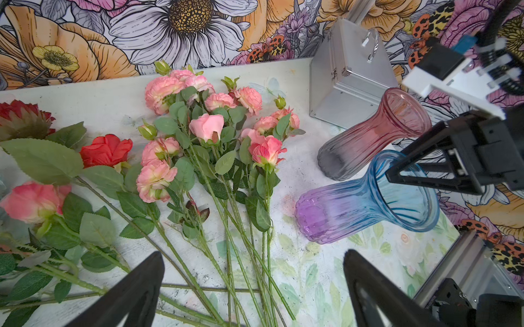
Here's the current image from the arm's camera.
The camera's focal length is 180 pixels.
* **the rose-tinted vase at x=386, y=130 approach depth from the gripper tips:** 251 mm.
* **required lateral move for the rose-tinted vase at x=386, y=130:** Right.
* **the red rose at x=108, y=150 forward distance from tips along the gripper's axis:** 225 mm.
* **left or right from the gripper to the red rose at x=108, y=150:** Left.
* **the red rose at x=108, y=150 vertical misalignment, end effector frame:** Down by 43 mm.
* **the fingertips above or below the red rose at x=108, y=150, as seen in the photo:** Below.
